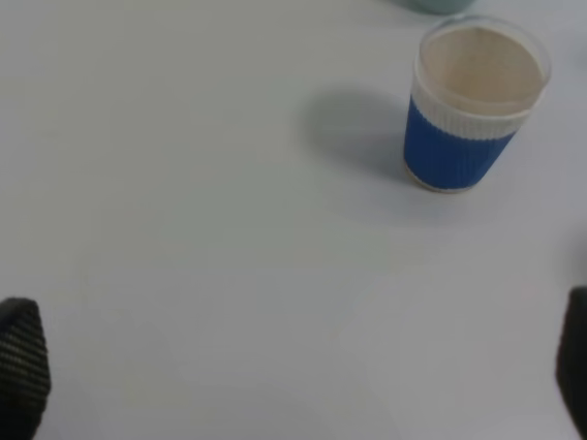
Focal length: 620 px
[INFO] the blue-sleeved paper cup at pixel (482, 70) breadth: 2 in.
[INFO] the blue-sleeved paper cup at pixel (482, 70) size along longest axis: 4 in.
